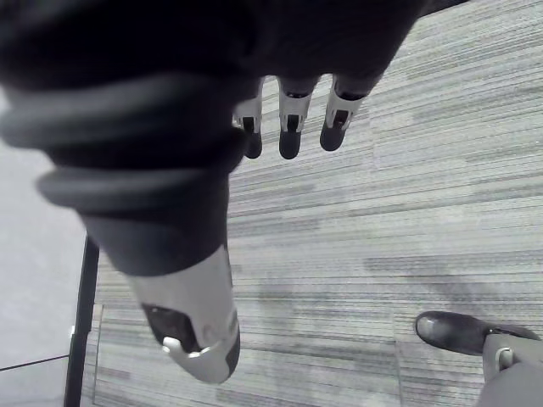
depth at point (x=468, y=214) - 502mm
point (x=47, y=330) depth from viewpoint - 755mm
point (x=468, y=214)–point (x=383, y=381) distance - 370mm
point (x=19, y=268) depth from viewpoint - 725mm
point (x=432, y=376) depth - 468mm
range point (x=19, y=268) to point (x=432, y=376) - 1054mm
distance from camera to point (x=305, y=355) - 570mm
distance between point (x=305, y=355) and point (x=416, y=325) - 238mm
